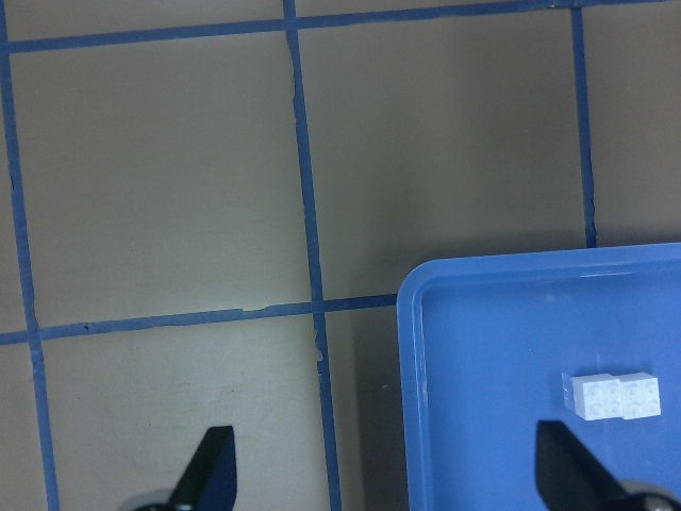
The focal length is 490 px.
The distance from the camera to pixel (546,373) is 426 mm.
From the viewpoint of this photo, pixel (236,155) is 414 mm away.
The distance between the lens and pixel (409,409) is 388 mm.
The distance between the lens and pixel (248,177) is 415 mm.
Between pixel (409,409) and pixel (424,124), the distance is 235 mm.
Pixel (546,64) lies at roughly 420 mm from the camera.
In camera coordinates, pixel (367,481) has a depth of 425 mm.
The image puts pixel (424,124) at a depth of 418 mm.
